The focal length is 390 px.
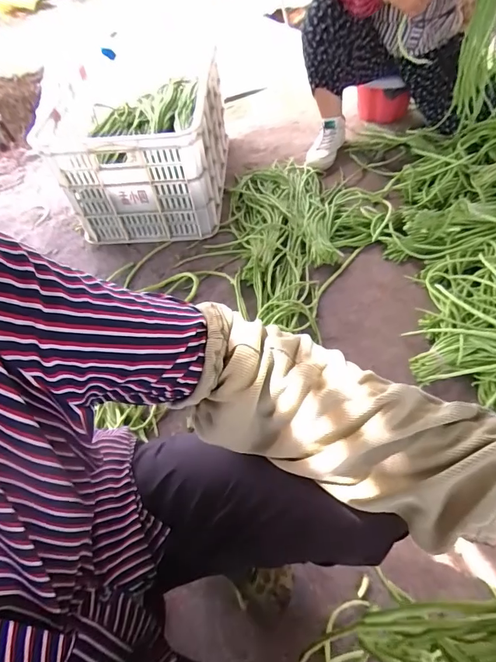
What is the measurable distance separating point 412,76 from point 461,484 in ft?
4.77

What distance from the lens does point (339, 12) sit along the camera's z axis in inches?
40.96

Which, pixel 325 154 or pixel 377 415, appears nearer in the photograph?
pixel 377 415

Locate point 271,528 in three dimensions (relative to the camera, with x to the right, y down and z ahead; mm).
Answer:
(19, 160, 316)

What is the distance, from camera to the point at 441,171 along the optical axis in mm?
1098

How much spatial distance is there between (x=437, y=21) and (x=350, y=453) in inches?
56.74

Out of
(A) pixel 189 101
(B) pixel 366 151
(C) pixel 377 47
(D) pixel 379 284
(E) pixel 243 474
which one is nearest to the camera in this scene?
(E) pixel 243 474

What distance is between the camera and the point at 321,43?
3.528 feet

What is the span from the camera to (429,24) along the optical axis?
1147mm

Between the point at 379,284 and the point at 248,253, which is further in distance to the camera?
the point at 248,253

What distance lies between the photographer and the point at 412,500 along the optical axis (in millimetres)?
242

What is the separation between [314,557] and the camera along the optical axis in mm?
331

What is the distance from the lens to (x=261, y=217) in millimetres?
1157

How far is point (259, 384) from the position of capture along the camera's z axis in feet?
0.92

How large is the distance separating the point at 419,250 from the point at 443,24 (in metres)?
0.76

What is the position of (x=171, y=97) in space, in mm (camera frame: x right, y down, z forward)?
(-230, -701, 1166)

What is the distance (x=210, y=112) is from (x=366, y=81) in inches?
22.57

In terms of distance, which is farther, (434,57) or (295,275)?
(434,57)

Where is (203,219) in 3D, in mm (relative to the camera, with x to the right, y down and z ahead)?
(-129, -320, 1120)

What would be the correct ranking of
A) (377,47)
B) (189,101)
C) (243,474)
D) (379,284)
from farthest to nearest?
(377,47) > (189,101) > (379,284) > (243,474)

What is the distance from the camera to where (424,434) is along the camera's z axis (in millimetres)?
246

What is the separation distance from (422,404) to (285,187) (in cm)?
108.6

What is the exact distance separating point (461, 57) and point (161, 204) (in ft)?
3.02
